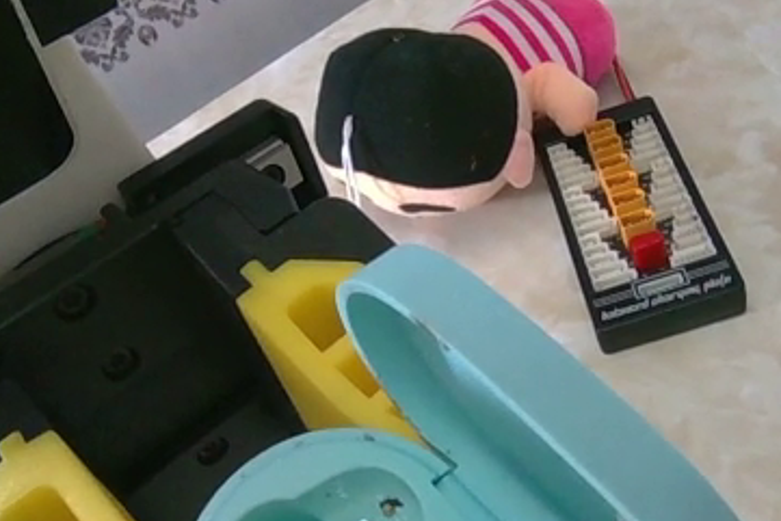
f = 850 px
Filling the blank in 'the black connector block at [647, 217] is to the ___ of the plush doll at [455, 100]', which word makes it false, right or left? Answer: left
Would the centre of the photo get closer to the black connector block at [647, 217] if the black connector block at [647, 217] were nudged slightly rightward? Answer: no
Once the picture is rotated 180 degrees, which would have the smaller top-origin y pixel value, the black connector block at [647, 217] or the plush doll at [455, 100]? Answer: the black connector block
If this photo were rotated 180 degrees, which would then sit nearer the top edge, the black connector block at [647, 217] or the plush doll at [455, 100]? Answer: the black connector block
